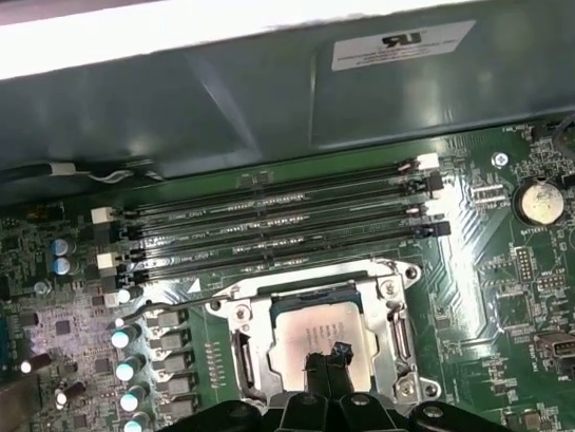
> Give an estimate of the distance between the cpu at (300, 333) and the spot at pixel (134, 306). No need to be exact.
Approximately 8 centimetres
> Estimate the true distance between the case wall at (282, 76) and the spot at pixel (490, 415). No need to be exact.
Approximately 19 centimetres
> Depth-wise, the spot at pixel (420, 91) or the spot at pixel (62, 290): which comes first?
The spot at pixel (420, 91)
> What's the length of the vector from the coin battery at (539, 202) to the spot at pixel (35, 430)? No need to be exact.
Approximately 27 centimetres
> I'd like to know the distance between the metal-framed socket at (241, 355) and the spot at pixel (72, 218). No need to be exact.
Approximately 11 centimetres
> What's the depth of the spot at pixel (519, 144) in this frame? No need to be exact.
Approximately 20 centimetres
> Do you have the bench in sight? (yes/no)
No
